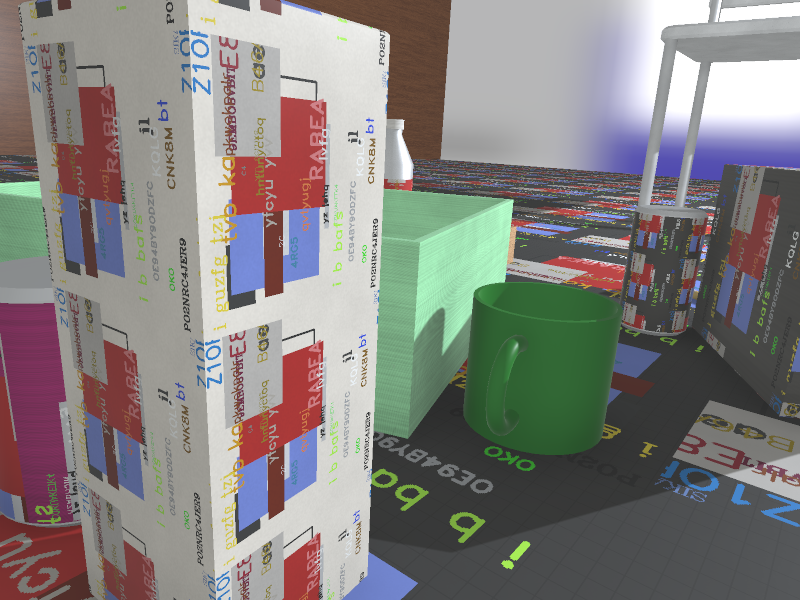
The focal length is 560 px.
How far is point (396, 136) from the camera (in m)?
0.790
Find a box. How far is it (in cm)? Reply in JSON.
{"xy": [214, 286], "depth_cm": 14.0}
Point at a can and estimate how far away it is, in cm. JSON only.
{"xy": [662, 268], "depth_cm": 53.6}
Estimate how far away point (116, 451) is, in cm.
18.0
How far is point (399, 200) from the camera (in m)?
0.617
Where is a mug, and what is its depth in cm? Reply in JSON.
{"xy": [544, 368], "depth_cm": 31.6}
